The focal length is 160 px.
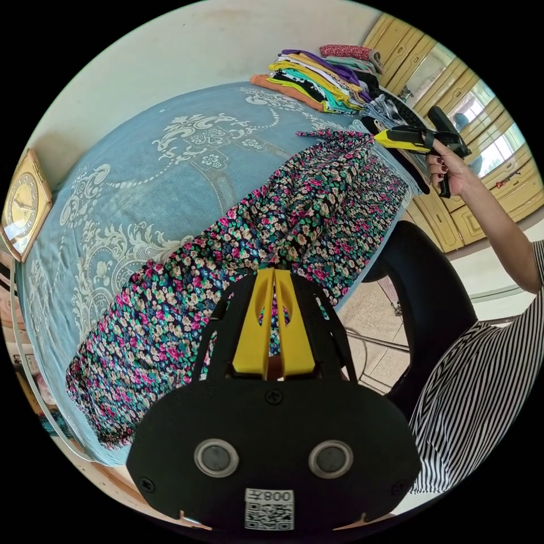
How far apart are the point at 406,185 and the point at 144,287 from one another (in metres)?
0.77

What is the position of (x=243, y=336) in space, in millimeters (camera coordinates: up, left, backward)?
(-29, 15, -74)

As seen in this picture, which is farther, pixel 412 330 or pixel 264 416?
pixel 412 330

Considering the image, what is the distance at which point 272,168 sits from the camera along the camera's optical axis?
319mm

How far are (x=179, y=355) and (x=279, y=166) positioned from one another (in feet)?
1.41

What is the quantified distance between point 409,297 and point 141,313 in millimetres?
574

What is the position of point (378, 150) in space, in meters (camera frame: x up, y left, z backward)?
(0.497, -0.404, -0.429)

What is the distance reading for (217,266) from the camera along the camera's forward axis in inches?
9.06

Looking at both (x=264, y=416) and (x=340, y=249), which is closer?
(x=264, y=416)

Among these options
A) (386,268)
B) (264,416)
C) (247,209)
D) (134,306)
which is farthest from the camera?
(386,268)

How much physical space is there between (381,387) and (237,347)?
1.39 metres

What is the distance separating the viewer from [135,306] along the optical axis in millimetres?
178

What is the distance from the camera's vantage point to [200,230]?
10.44 inches

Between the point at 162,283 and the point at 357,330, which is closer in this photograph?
the point at 162,283

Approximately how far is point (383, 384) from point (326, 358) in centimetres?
137.6

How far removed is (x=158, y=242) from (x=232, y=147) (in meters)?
0.29

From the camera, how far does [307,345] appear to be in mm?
71

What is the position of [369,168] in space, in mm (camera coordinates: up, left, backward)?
(344, -298, -382)

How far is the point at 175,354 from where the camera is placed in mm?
205

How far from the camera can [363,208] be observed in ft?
1.08

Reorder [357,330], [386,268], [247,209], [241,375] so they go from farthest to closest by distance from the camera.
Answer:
[357,330] > [386,268] > [247,209] > [241,375]

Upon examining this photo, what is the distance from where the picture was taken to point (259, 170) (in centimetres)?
31.2

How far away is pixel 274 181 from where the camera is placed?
0.985ft
